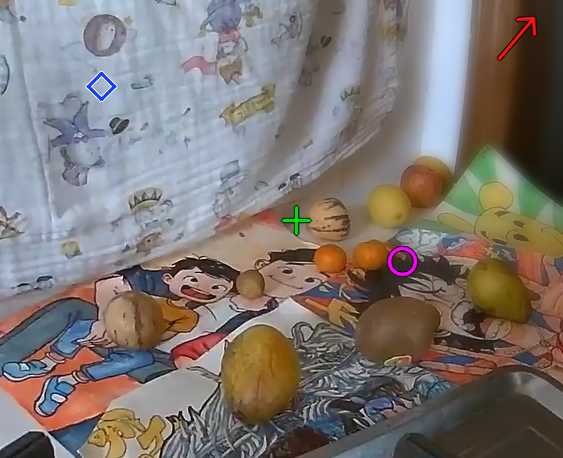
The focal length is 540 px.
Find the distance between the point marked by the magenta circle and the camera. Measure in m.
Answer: 0.603 m
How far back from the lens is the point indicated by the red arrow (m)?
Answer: 0.794 m
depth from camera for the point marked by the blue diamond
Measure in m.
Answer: 0.401 m
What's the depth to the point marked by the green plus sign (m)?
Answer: 0.679 m
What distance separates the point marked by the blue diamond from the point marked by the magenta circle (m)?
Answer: 0.379 m
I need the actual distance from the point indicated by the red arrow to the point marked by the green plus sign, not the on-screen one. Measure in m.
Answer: 0.566 m
